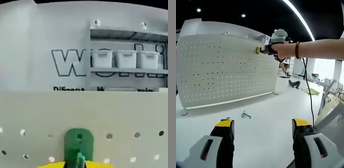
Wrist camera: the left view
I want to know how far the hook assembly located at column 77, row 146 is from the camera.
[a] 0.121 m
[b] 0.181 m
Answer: a
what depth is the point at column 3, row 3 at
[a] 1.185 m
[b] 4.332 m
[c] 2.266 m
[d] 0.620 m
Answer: c
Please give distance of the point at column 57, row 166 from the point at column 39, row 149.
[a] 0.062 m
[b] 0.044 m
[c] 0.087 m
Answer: b
